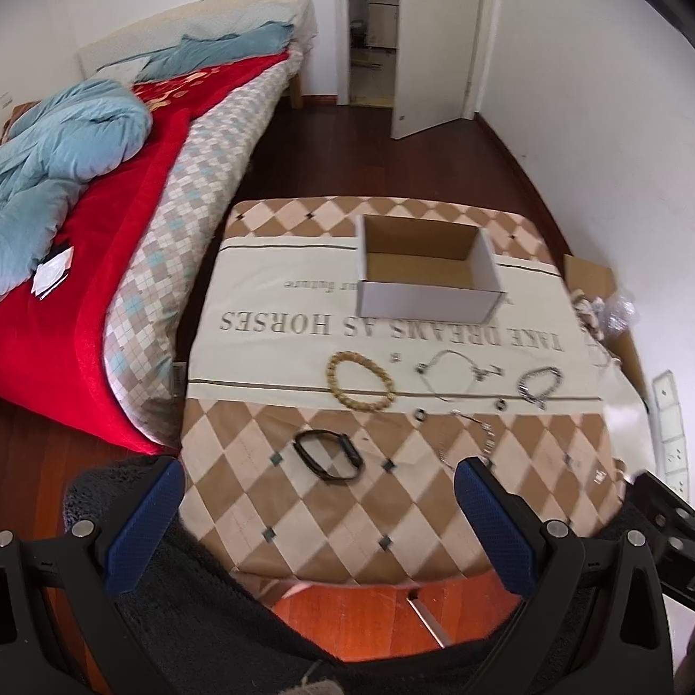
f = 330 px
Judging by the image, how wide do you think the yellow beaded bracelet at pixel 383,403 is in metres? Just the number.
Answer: 0.087
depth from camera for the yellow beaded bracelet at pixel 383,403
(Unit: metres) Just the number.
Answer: 0.362
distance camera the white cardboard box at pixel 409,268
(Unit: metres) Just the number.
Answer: 0.450
